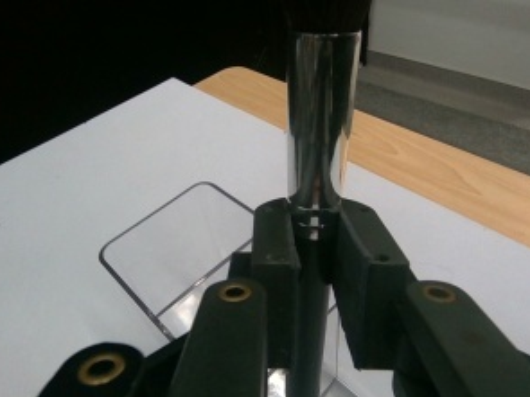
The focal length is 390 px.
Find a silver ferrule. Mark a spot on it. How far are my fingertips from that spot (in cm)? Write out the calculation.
Where the fingertips would meet: pixel (305, 238), depth ≈ 11.2 cm
Silver ferrule: pixel (324, 54), depth ≈ 7.5 cm
Forward = object depth - fingertip depth = 7.5 - 11.2 = -3.7 cm
Right of the fingertips ≈ 0.1 cm
Down from the fingertips ≈ -3.7 cm
Distance = √(forward² + right² + down²) = √((-3.7)² + 0.1² + (-3.7)²) = 5.2 cm
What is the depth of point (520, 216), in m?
0.310
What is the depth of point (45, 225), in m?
0.329
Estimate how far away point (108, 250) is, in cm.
16.6
